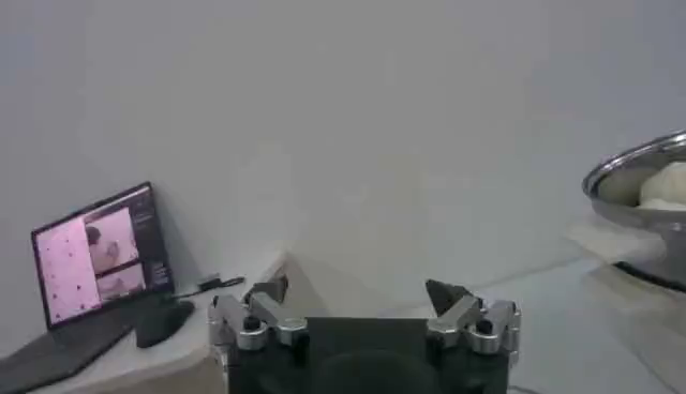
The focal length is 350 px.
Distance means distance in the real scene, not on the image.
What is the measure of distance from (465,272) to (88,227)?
857 mm

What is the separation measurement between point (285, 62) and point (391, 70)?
210mm

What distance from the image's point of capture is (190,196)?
2.594 ft

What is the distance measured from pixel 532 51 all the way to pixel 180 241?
32.05 inches

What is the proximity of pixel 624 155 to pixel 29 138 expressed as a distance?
3.866ft

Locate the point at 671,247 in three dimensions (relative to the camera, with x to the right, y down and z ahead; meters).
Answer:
(0.275, 0.042, 0.292)

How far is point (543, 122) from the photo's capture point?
2.073 ft

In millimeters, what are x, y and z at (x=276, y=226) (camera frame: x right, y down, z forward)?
(-140, 63, 767)

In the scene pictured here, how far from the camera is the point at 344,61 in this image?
2.226 ft

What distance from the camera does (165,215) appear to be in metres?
0.809

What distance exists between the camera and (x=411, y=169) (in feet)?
2.276

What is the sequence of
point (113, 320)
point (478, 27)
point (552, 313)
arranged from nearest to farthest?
point (552, 313)
point (478, 27)
point (113, 320)

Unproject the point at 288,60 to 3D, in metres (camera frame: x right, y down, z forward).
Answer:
(-0.102, -0.271, 0.698)

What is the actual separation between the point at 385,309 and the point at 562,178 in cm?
43.3

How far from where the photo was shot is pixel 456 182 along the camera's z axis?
2.238 feet

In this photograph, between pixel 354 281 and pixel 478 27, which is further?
pixel 354 281

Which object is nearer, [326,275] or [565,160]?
[565,160]

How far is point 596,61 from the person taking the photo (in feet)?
1.951

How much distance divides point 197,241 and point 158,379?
15.14 inches

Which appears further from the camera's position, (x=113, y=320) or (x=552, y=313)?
(x=113, y=320)

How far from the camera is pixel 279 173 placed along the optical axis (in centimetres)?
74.4

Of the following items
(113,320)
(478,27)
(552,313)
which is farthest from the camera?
(113,320)

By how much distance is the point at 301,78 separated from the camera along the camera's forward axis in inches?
27.55
